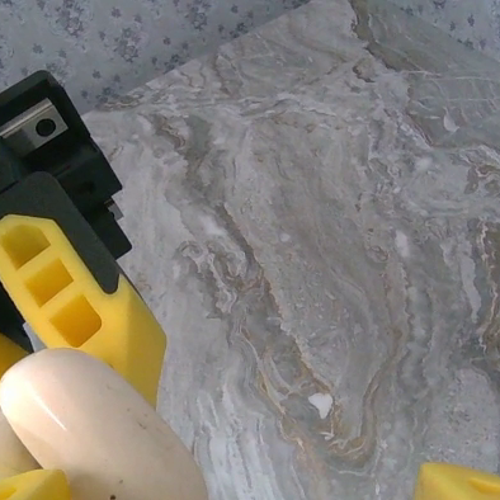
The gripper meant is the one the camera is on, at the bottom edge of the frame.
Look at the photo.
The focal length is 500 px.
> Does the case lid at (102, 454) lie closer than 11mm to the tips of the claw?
No.
